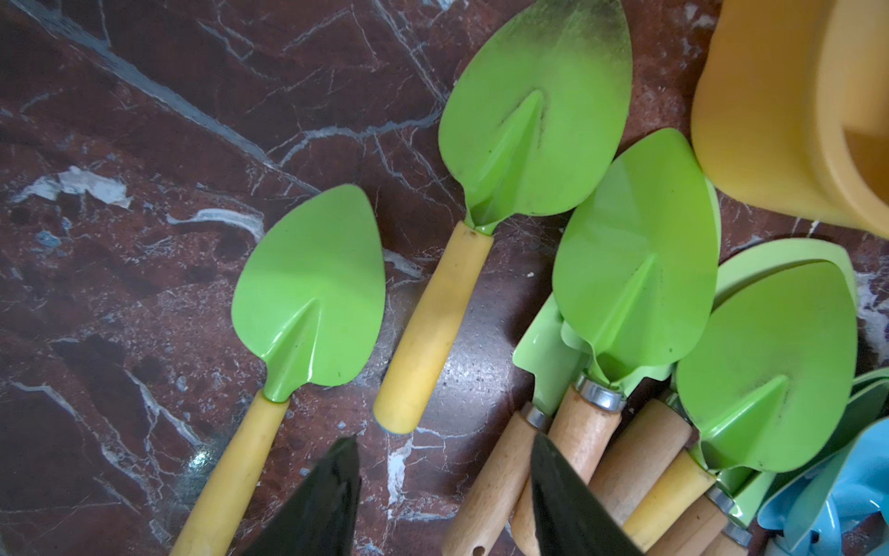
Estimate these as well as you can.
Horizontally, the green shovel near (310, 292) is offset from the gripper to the left.
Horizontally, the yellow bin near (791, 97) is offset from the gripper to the right.
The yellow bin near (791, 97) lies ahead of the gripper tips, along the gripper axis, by 4.2 cm.
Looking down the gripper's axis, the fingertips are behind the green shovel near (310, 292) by 7.5 cm.
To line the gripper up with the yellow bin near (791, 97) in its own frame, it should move 10.4 cm right and 9.1 cm up.
